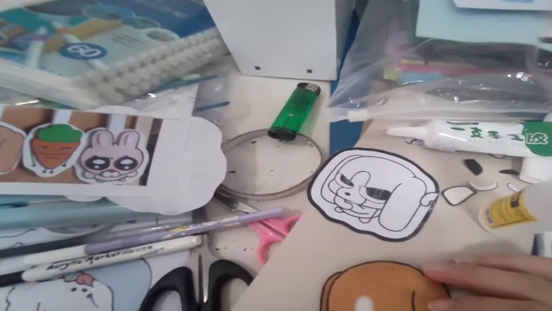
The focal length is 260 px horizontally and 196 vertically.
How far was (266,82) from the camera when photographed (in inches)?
10.70

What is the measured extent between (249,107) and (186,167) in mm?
105

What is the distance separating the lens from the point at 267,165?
21.4 cm

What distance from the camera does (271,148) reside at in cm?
22.3

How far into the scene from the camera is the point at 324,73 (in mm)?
253

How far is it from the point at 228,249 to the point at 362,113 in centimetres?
14.3

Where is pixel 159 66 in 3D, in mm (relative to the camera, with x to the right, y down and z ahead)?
(-79, -84, 233)

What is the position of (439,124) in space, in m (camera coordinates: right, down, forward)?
(0.105, -0.029, 0.154)

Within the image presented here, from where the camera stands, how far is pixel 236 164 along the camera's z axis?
217 mm

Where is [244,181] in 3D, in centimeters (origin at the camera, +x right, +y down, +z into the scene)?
(-2.2, 2.6, 20.5)

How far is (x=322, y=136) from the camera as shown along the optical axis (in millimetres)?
225

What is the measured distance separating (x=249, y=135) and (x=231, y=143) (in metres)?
0.02

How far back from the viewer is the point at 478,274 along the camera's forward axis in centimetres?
9.3

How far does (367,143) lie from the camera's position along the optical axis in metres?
0.18

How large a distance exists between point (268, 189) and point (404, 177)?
99 millimetres

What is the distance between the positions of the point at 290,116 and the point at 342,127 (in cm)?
4.3

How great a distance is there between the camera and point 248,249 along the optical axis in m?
0.17
